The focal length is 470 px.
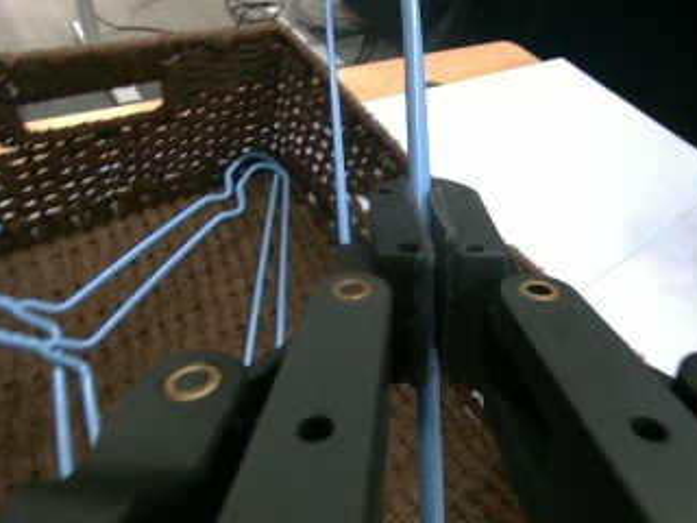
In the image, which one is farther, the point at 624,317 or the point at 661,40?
the point at 661,40

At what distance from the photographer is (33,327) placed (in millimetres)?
288

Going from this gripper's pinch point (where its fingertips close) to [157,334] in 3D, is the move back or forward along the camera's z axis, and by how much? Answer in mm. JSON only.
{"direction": "forward", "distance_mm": 191}

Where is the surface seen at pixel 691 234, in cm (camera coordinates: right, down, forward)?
(36.3, -2.9, 46.8)

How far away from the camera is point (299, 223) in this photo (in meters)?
0.379

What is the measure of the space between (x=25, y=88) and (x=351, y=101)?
0.601 ft

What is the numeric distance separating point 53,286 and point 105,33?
174.0 centimetres

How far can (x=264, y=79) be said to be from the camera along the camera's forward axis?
36.2 cm

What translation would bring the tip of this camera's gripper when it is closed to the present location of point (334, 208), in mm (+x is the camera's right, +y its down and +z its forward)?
(-24, -35, 249)

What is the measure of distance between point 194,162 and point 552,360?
366 mm

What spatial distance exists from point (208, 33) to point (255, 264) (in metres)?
0.156

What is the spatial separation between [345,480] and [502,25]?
66.48 inches

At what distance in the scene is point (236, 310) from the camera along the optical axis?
0.318m

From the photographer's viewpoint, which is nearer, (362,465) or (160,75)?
(362,465)

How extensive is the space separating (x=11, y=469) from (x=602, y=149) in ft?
2.001

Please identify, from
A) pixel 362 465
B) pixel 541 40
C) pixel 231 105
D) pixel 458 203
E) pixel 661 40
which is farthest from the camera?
pixel 541 40

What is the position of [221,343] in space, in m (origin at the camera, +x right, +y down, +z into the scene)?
(-0.078, 0.051, 0.300)

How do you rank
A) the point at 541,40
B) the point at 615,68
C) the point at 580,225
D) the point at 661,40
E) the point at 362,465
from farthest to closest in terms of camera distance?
1. the point at 541,40
2. the point at 615,68
3. the point at 661,40
4. the point at 580,225
5. the point at 362,465

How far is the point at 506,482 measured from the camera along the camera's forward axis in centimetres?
26.9

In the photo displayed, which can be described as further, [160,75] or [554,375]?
[160,75]

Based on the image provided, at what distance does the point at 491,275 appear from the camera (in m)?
0.085

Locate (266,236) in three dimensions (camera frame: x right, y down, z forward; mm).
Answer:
(-59, -19, 356)

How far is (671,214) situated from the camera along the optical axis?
0.485m

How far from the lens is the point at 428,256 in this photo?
0.087 metres

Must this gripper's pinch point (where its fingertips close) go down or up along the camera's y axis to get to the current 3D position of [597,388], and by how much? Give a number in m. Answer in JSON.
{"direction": "down", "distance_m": 0.020}

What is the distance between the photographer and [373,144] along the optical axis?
29.8cm

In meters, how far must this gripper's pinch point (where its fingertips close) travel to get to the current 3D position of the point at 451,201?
0.013
